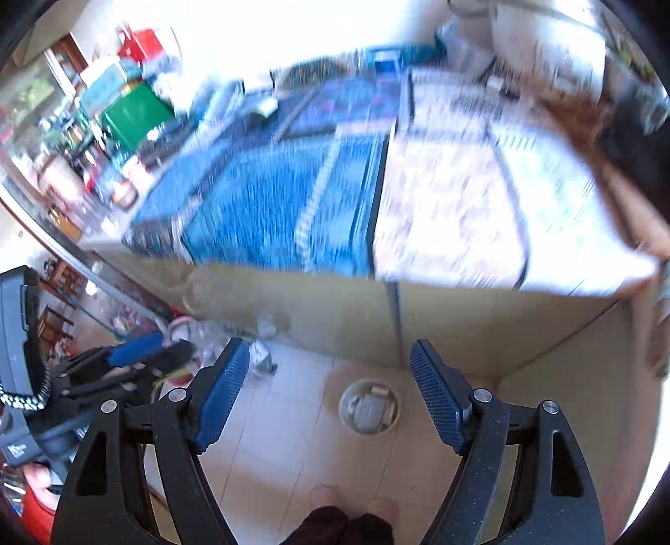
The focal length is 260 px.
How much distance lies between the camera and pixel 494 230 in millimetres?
166

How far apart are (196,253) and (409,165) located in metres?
0.259

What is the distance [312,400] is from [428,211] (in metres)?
0.804

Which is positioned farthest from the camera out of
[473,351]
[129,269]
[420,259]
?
[129,269]

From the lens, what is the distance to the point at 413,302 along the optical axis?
28.5cm

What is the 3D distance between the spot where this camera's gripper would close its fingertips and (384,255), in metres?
0.091

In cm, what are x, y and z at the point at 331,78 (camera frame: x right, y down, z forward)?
(0.7, -43.1, 43.6)

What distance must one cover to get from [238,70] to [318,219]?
62.6 centimetres

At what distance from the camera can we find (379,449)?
684 millimetres

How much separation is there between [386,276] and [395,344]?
33.0cm

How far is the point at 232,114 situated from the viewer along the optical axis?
48.5cm

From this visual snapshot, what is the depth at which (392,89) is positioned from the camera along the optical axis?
0.335m

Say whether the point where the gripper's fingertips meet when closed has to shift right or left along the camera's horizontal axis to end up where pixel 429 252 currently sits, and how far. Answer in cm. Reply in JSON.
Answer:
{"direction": "right", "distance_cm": 7.2}

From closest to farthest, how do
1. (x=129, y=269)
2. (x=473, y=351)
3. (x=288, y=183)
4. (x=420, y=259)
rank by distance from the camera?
(x=420, y=259) < (x=288, y=183) < (x=473, y=351) < (x=129, y=269)

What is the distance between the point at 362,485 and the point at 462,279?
0.818 m

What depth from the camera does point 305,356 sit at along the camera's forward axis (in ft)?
2.964

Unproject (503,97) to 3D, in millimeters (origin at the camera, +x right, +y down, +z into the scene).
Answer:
(278, -286, 259)

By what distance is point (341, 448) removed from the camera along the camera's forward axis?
71.6 cm

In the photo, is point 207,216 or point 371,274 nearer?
point 371,274

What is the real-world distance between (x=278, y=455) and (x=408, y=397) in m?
0.502

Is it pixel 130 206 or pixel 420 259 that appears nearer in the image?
pixel 420 259

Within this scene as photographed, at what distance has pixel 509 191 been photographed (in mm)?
177

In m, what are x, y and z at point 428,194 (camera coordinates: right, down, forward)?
(0.086, -0.071, 0.201)

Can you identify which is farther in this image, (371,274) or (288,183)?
(288,183)

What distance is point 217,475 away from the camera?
0.743 meters

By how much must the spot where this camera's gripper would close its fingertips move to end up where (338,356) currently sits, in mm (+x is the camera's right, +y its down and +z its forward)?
(33, 231, 719)

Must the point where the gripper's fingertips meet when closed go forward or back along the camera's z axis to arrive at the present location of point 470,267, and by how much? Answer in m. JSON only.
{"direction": "forward", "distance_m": 0.037}
